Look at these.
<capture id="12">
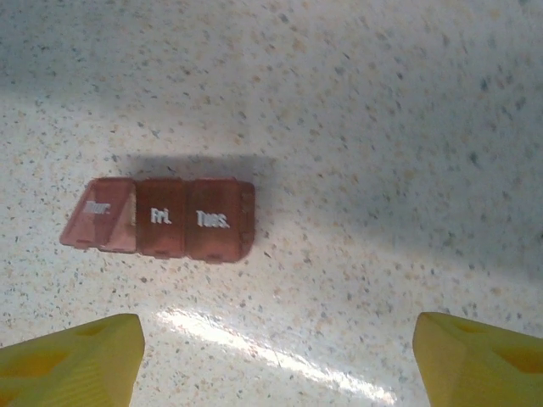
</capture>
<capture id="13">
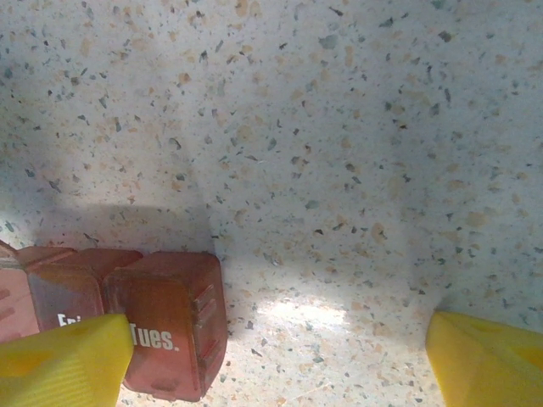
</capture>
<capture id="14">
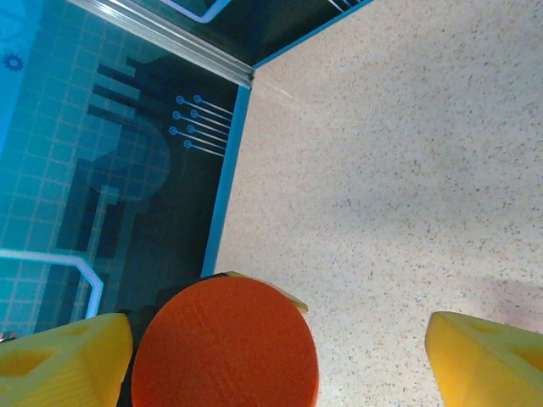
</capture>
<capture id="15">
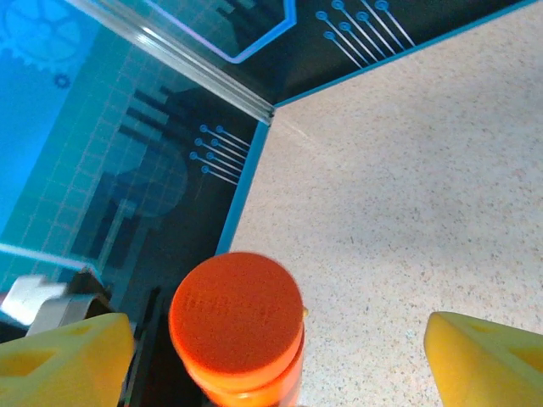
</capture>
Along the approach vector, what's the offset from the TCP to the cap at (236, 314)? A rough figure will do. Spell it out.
one inch

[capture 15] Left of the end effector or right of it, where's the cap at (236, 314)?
left

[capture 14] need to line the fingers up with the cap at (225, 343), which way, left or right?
left

